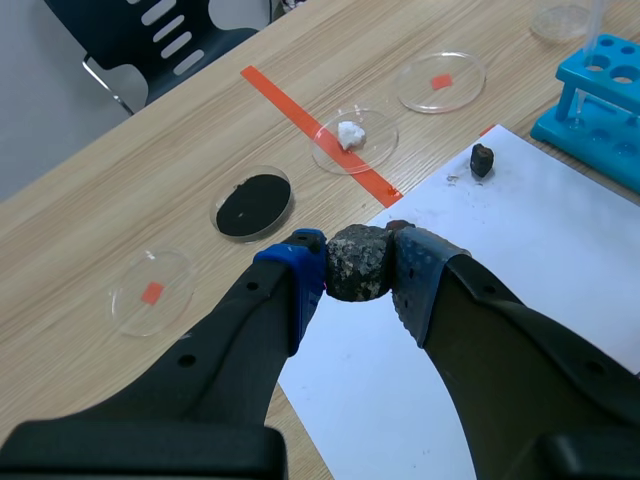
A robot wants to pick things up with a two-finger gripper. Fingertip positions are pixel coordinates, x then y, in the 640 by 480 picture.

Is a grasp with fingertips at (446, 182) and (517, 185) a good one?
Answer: No

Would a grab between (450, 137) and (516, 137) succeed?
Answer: No

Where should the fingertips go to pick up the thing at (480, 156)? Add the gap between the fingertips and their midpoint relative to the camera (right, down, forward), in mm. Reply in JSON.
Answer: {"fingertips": [[458, 166], [505, 164]], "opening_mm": 39, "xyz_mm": [140, -73, 347]}

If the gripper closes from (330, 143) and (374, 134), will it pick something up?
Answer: Yes

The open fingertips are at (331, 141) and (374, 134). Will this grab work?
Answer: Yes

